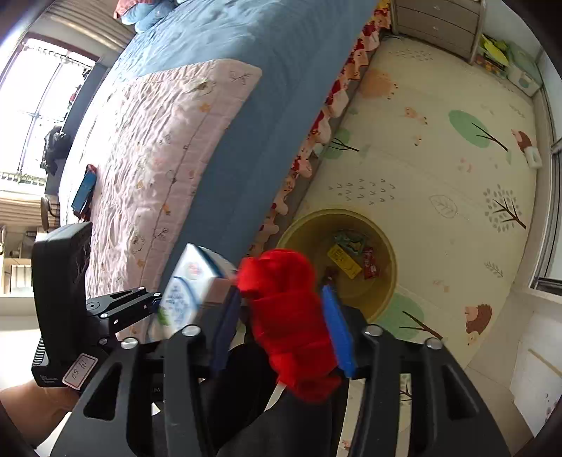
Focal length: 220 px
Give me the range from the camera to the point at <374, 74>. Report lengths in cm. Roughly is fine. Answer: Looking through the camera, the point at <374, 74> is about 65 cm away.
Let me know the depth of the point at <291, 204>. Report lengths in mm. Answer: The estimated depth of the point at <291, 204> from the camera is 755 mm.
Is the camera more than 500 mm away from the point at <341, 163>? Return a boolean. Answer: True
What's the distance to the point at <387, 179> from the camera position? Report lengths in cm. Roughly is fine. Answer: From the viewpoint of this photo, the point at <387, 179> is 64 cm away.
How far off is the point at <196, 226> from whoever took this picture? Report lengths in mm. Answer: The camera sees the point at <196, 226> at a depth of 401 mm.
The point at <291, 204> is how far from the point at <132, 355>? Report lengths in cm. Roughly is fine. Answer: The Euclidean distance from the point at <132, 355> to the point at <291, 204> measures 72 cm.
